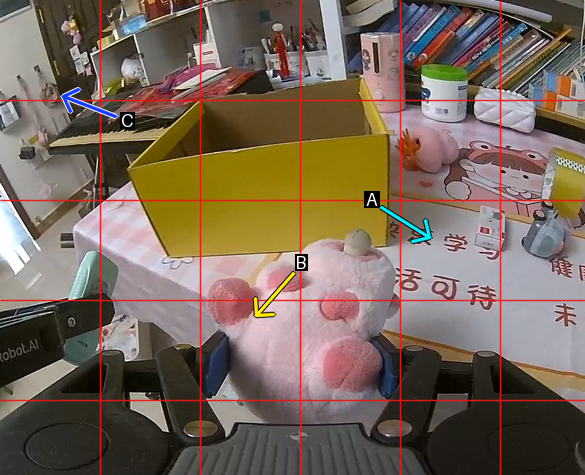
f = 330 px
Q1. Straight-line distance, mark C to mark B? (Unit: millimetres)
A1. 2804

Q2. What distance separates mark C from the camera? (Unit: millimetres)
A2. 1953

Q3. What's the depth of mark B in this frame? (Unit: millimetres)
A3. 125

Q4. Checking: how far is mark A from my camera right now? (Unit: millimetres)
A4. 323

